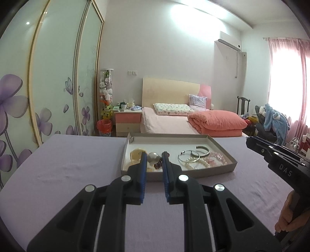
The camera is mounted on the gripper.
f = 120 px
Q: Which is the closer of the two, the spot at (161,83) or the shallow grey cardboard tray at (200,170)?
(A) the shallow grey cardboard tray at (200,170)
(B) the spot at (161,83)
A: A
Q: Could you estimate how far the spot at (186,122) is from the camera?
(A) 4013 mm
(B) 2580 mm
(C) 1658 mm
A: C
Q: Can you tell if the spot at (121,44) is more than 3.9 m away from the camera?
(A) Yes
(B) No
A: B
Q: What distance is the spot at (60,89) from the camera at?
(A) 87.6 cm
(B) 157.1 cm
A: A
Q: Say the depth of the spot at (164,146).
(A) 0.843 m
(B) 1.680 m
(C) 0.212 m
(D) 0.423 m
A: D
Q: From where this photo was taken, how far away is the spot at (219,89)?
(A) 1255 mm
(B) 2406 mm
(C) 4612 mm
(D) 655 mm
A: B
